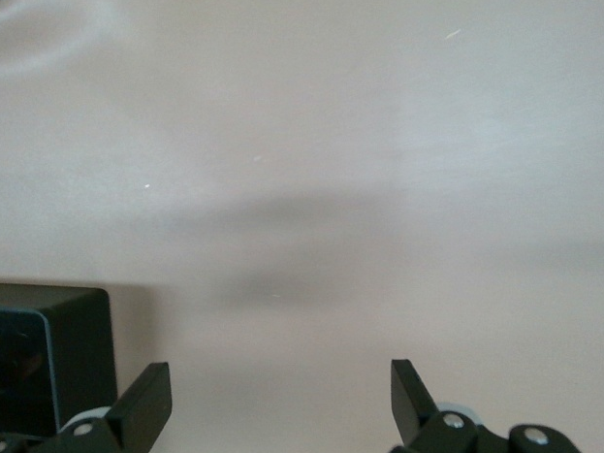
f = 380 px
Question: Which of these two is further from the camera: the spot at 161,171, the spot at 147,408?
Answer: spot at 161,171

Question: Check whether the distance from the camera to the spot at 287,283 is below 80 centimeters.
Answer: yep

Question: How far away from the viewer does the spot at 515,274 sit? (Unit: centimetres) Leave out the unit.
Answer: 37.8

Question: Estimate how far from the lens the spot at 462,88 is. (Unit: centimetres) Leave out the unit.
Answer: 36.3

